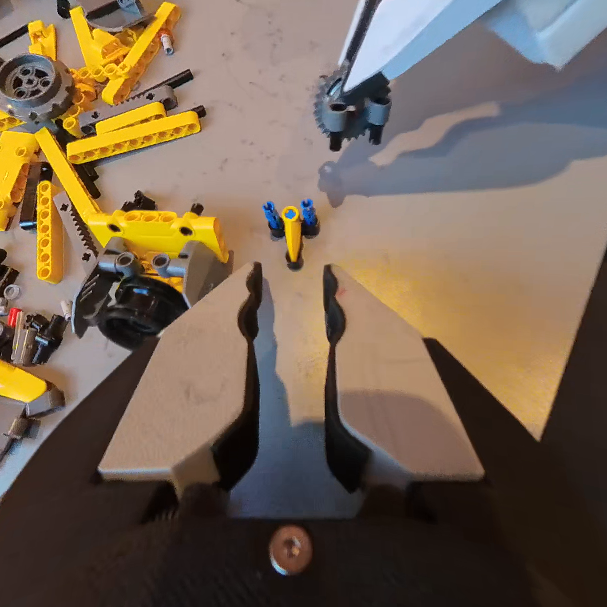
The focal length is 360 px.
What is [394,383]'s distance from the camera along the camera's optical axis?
0.267ft

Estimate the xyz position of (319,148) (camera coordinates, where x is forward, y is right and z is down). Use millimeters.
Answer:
(178, 8, -77)

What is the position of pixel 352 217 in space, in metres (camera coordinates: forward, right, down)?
(0.167, 0.022, -0.040)

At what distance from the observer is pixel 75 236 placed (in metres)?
0.17

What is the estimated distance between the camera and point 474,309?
0.15 m

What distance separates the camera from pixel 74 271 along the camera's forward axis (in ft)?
0.59

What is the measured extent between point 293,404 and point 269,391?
0.01 meters

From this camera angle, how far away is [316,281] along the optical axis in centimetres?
16.2

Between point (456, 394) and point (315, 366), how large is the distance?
0.08m

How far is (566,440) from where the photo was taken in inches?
8.47

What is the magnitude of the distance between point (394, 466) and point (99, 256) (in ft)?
0.45

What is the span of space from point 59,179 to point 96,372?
111 mm

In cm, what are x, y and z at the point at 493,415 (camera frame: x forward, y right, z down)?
(7.5, 3.9, 2.3)

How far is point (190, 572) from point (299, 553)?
15mm

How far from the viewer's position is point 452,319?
0.15 m

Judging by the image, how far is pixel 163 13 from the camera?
0.20 metres

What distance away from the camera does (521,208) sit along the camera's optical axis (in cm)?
15.9
